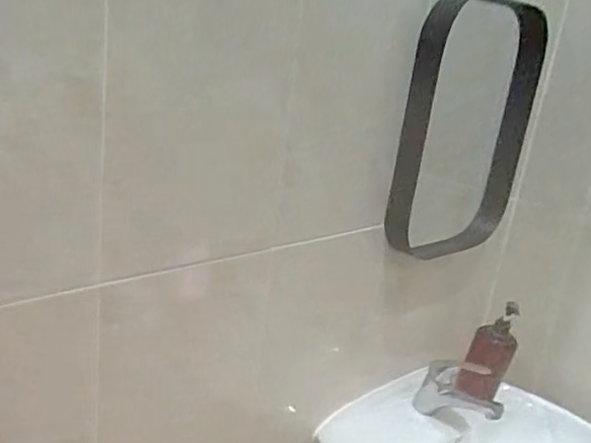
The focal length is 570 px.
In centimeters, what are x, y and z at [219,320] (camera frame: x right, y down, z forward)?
(-10.3, 13.3, 75.5)

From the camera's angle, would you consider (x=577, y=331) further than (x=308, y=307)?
Yes

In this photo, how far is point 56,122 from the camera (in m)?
0.509

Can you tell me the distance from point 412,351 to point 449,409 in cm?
16.9

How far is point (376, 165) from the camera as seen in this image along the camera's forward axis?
888mm

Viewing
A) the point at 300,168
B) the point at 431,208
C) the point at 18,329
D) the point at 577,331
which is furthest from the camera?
the point at 431,208

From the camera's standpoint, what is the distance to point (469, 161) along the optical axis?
138.9 cm

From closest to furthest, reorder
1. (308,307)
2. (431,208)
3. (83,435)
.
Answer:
(83,435), (308,307), (431,208)

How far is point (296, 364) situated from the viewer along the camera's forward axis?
904 millimetres

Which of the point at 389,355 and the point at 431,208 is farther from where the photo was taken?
the point at 431,208

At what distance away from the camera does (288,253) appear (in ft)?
2.618

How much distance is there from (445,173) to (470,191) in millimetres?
85

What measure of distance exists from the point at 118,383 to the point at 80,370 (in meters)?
0.064

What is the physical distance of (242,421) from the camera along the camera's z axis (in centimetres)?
85.2

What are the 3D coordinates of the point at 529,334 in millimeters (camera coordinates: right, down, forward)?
(482, 237, 1295)

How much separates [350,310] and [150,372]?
0.397 meters

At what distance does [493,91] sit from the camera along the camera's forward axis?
48.65 inches

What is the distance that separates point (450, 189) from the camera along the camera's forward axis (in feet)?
4.693

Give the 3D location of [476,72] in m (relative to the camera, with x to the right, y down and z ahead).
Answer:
(0.344, -0.289, 1.174)

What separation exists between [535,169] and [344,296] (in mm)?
546

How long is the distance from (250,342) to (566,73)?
32.88 inches

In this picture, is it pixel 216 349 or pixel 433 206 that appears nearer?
pixel 216 349

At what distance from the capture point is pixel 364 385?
1.042 meters
